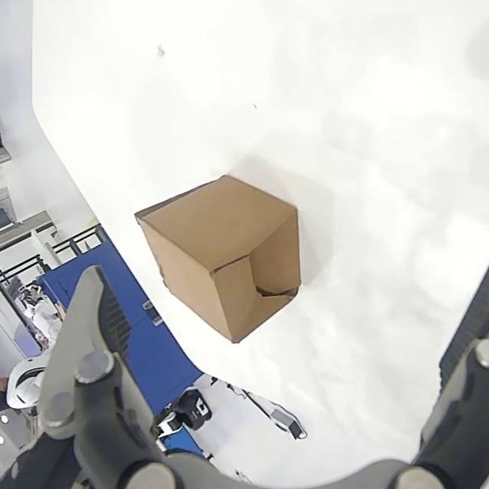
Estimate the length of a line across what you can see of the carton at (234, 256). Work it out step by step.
Actual span ≈ 11.9 cm
Opposite edges: (204, 185), (263, 323)
Span in pixels = sqrt((263 - 204)^2 + (323 - 185)^2) = 150 px
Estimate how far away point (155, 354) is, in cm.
133.8
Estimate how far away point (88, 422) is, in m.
0.072
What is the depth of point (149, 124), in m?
0.357
